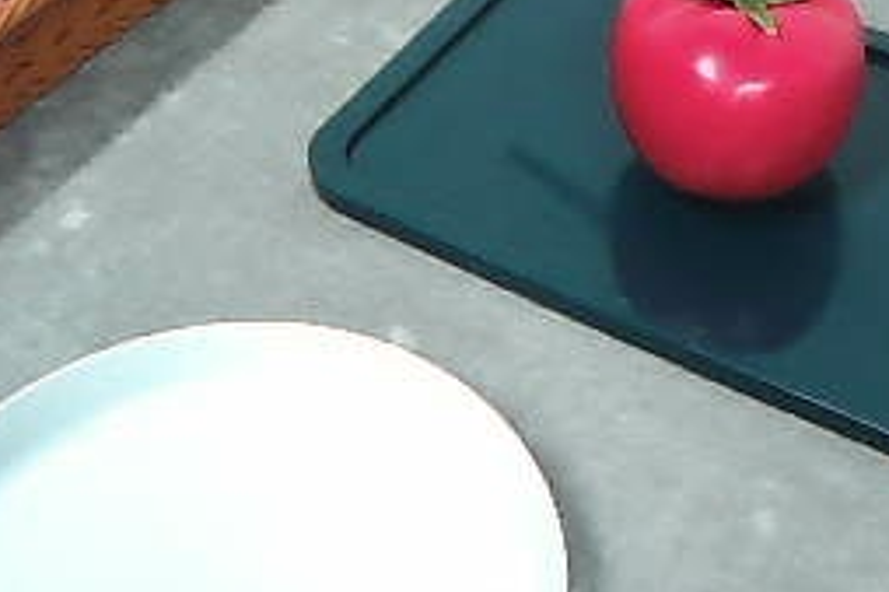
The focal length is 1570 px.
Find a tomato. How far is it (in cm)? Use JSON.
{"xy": [740, 47], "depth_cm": 45.6}
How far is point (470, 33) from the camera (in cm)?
56.6
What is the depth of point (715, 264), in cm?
48.7
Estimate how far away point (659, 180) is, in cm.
51.3
